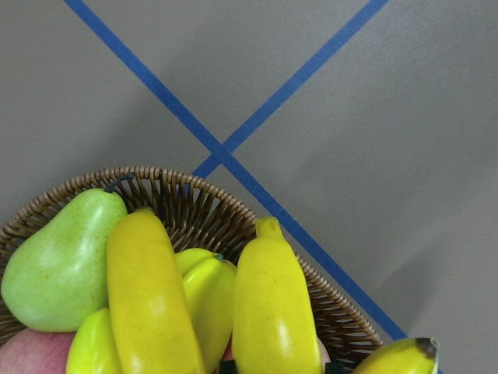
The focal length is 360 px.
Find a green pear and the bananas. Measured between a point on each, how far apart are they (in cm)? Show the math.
Green pear: at (59, 260), depth ≈ 20.3 cm
Bananas: at (269, 308), depth ≈ 14.3 cm
Difference in the image plane ≈ 11.6 cm
Depth difference = 20.3 − 14.3 = 6.0 cm
Straight-line distance = √(difference in the image plane² + depth difference²) = √(11.6² + 6.0²) = 13.1 cm
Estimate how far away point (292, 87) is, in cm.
27.4
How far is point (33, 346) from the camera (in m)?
0.207
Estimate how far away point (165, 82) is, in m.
0.272
